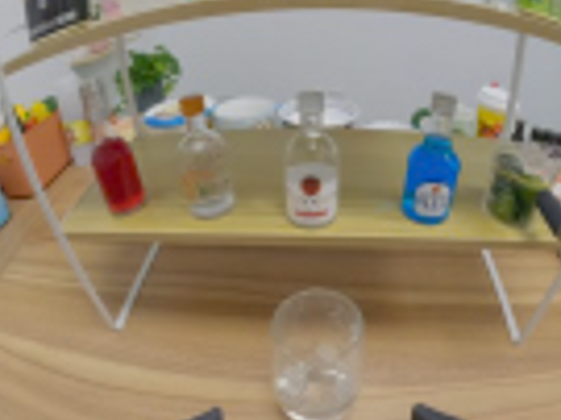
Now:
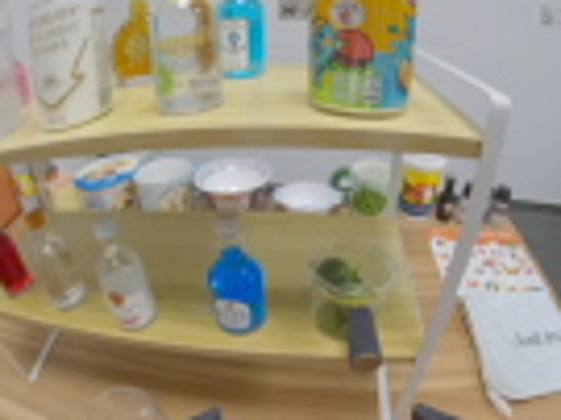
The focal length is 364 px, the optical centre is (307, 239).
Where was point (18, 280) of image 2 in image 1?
[132, 195]
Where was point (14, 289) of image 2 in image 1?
[125, 205]
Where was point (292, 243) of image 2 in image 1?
hidden
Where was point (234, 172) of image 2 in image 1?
hidden
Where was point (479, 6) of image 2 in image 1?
out of view
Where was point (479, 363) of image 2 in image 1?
out of view
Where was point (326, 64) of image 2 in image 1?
out of view
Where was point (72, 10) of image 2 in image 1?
out of view
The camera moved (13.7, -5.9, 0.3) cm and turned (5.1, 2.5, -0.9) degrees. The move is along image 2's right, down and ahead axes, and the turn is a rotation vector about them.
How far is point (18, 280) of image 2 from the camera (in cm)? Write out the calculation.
Match in image 1: (132, 195)
Lens distortion: too large to triangulate
Depth by eye ~ 28.6 cm
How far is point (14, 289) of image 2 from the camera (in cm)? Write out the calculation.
Match in image 1: (125, 205)
Lens distortion: too large to triangulate
Depth by eye ~ 28.3 cm
